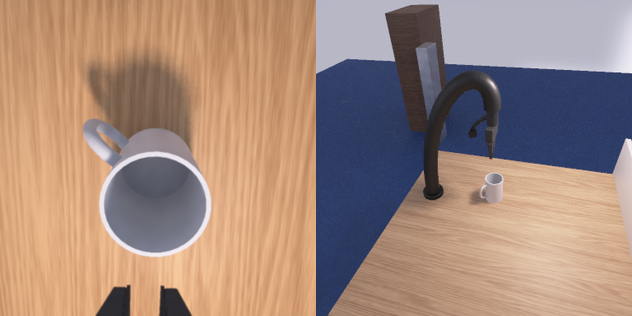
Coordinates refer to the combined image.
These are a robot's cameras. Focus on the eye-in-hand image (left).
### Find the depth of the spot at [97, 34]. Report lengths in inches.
11.2 in

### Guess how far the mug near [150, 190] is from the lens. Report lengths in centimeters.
31.5 cm

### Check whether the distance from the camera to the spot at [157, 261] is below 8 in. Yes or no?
no

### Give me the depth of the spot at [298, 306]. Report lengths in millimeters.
350 mm

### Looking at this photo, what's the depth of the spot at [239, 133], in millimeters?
306 mm

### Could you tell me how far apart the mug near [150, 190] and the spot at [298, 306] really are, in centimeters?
21.2 cm

